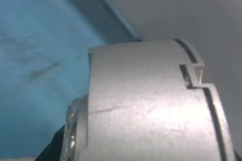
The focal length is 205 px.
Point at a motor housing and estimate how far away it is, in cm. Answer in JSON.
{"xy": [151, 148], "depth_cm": 5.6}
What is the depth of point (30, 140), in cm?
15.1
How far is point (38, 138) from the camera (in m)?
0.156
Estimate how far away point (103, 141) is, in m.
0.058
